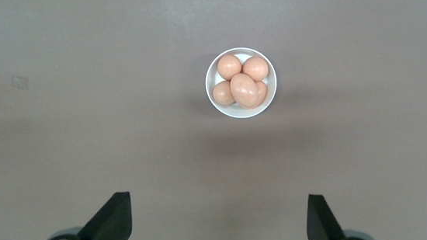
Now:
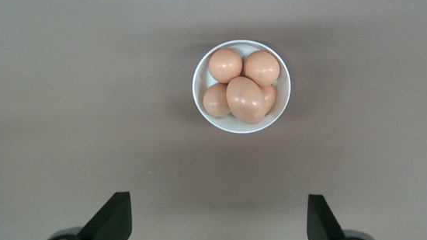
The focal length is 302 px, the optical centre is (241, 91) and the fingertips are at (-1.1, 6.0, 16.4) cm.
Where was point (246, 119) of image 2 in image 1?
[245, 103]
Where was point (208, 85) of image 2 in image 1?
[216, 83]
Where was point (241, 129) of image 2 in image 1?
[242, 114]
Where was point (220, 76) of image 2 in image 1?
[225, 74]
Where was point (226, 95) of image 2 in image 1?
[230, 88]
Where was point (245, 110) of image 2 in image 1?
[244, 97]
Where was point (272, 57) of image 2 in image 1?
[263, 60]
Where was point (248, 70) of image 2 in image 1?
[246, 69]
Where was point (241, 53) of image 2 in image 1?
[240, 60]
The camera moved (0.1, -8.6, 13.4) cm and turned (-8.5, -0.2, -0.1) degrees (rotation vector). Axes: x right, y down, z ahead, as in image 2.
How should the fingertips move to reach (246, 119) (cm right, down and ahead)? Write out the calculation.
In image 1: (245, 103)
Lens distortion: small
Without the rotation = (245, 103) rotated by (8.5, 0.2, 0.1) degrees = (246, 58)
Disparity in y = 58 - 119 = -61 px
Pixels from centre = 58 - 91 = -33 px
Depth = (focal length * move down - pixels from centre * move ahead) / disparity = (302 * (-8.6) - (-33) * 13.4) / (-61) = (-2597.2 - (-442.2)) / (-61) = -2155 / (-61) = 35.3 cm
Right of the camera = (x - centre x) * depth / focal length = (246 - 241) * 35.3 / 302 = 0.6 cm
Down from the camera = (y - centre y) * depth / focal length = (119 - 91) * 35.3 / 302 = 3.3 cm
From the fingertips = (right, down, depth) - fingertips = (0.6, 3.3, 35.3) - (-1.1, 6.0, 16.4) = (1.7, -2.7, 18.9) cm
Between the fingers? no
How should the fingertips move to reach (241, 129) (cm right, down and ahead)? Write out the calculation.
In image 1: (242, 114)
Lens distortion: small
Without the rotation = (242, 114) rotated by (8.5, 0.2, 0.1) degrees = (243, 69)
Disparity in y = 69 - 129 = -60 px
Pixels from centre = 69 - 91 = -22 px
Depth = (focal length * move down - pixels from centre * move ahead) / disparity = (302 * (-8.6) - (-22) * 13.4) / (-60) = (-2597.2 - (-294.8)) / (-60) = -2302.4 / (-60) = 38.4 cm
Right of the camera = (x - centre x) * depth / focal length = (241 - 241) * 38.4 / 302 = 0.0 cm
Down from the camera = (y - centre y) * depth / focal length = (129 - 91) * 38.4 / 302 = 4.8 cm
From the fingertips = (right, down, depth) - fingertips = (0.0, 4.8, 38.4) - (-1.1, 6.0, 16.4) = (1.1, -1.2, 22.0) cm
Between the fingers? no
